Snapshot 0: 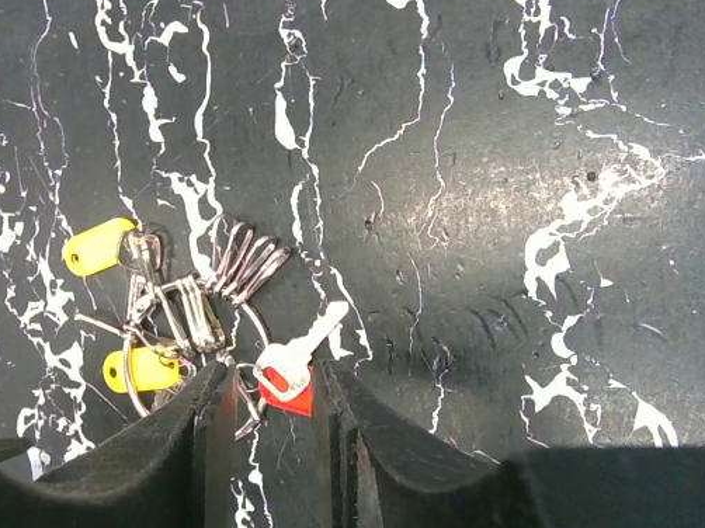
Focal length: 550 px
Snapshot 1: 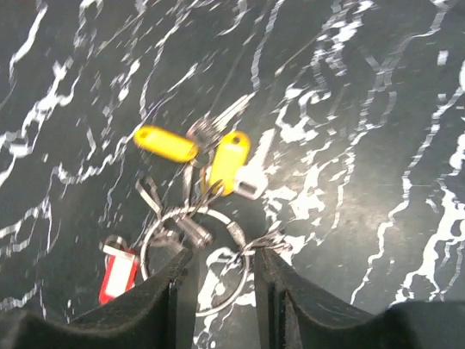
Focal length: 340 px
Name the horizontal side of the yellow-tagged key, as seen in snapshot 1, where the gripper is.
right
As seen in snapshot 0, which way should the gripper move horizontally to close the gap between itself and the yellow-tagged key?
left
